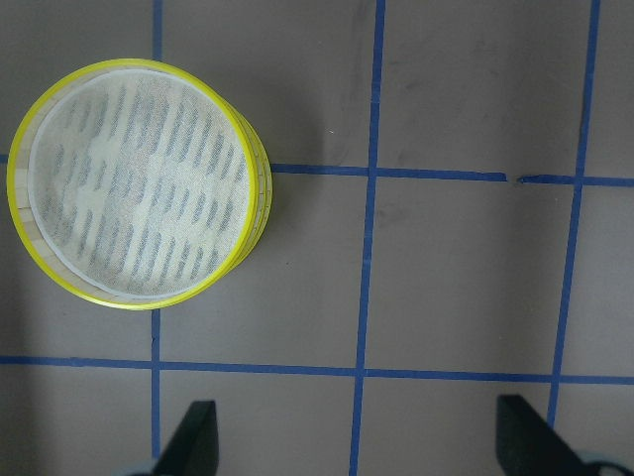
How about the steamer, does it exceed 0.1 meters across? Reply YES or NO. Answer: YES
